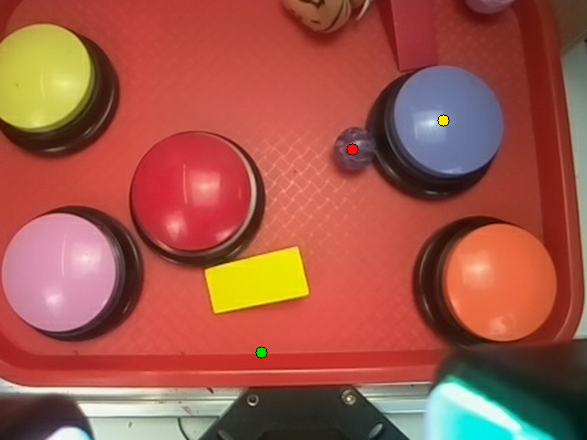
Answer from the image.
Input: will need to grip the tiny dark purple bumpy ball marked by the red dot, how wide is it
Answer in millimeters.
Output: 25 mm
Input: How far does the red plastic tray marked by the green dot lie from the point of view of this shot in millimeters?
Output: 292 mm
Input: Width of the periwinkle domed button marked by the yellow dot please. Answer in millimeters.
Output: 80 mm
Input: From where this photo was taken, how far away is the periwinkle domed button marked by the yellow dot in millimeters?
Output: 268 mm
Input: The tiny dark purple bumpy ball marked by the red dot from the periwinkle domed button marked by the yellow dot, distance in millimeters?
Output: 57 mm
